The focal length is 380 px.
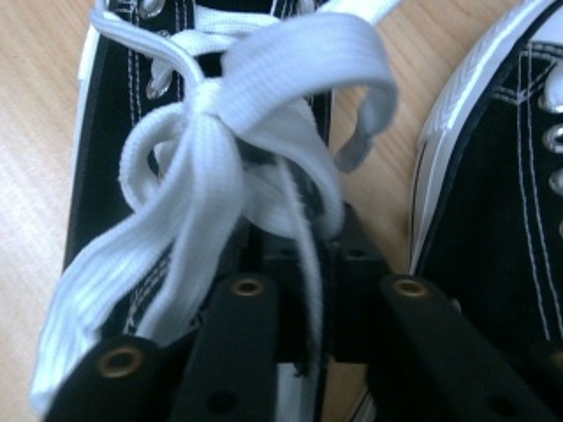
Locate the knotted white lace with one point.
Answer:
(247,113)

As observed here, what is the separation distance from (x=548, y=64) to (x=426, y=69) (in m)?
0.055

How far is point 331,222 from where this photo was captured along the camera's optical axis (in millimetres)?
93

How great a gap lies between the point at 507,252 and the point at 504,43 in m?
0.081

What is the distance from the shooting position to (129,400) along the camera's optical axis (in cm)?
4.9

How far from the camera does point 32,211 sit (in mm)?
138

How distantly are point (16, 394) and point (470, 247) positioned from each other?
0.505ft

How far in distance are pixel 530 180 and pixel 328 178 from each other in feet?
0.206

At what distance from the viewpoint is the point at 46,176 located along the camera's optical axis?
14.2cm

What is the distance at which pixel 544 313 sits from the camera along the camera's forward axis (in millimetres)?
91

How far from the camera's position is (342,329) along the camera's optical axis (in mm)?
79

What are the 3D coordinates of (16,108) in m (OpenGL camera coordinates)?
(-0.104, 0.041, -0.146)

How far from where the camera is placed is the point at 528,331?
0.281ft

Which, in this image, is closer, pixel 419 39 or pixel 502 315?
pixel 502 315

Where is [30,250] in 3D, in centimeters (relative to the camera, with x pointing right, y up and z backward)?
(-9.1, -1.4, -13.5)

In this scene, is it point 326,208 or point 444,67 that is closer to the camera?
point 326,208

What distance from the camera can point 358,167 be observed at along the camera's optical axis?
0.160m

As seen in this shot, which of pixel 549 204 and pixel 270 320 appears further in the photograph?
pixel 549 204
